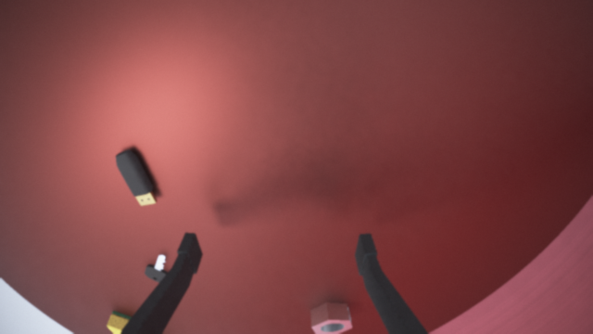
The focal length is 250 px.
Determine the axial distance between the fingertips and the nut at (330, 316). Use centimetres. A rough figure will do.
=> Roughly 1 centimetre.
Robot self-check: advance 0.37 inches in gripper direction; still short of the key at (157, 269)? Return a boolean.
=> True
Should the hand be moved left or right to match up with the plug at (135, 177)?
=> Left.
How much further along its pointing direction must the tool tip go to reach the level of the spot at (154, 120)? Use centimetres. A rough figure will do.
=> Roughly 2 centimetres.
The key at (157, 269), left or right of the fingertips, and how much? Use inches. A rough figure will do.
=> Left 5 inches.
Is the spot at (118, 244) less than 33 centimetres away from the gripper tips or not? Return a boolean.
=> True
